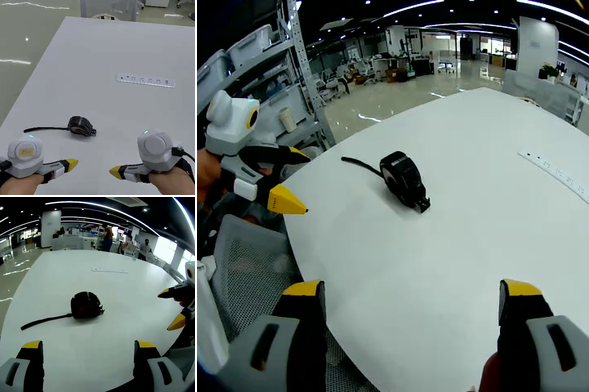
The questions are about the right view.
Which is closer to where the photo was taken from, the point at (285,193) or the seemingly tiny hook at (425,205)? the point at (285,193)
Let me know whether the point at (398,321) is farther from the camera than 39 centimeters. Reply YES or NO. NO
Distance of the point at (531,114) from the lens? ~20.4 inches
